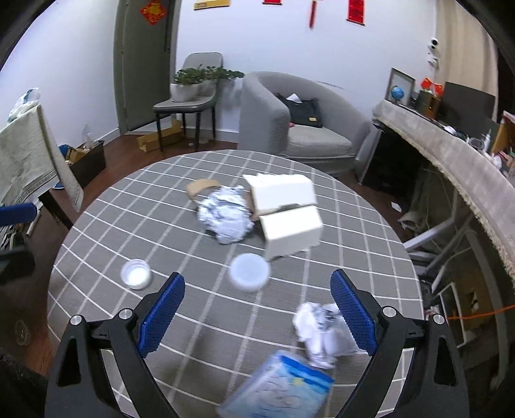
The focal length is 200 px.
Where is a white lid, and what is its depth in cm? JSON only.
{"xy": [249, 270], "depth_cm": 17.9}
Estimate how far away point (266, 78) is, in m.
1.051
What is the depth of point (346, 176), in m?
1.460
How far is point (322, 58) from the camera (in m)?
1.055
